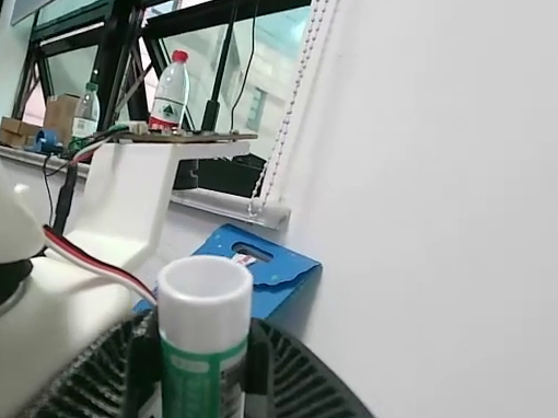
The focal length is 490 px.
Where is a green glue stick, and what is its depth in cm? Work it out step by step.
Position in the image: (200, 406)
Opposite edges: (163, 373), (243, 373)
Size in pixels = 243 - 163 = 80 px
Physical size ≈ 1.9 cm
Depth = focal length × physical size / size in pixels = 490 × 1.9 / 80 = 11.6 cm
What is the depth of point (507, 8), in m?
0.511
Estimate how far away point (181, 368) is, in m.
0.115
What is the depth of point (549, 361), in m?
0.399
